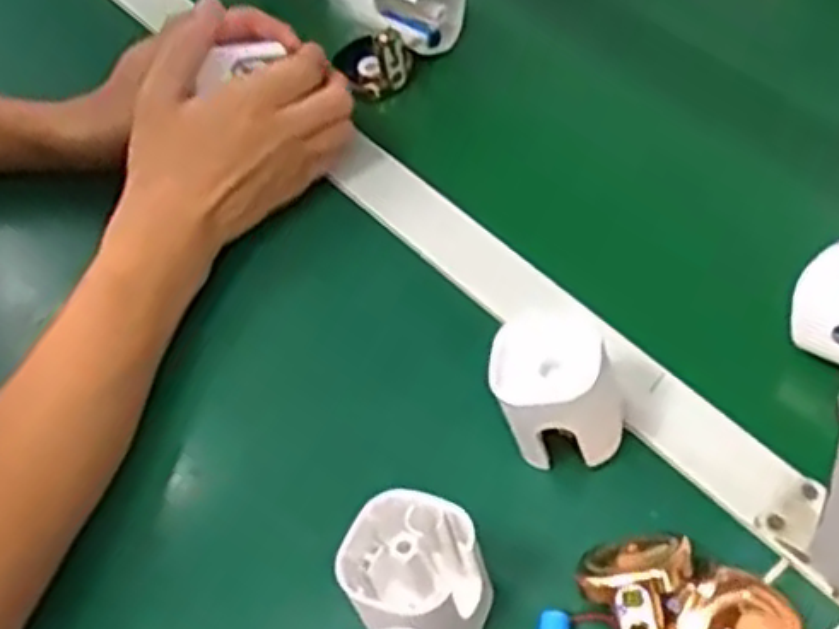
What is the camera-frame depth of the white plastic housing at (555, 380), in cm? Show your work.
Edges: (546, 310), (546, 470)
Actual size parallel to the image plane: about 8.1 cm
Size in the image = 470 - 310 = 160 px
Focal length: about 1020 px
Depth = focal length * actual size / size in the image = 1020 * 8.1 / 160 = 51.6 cm
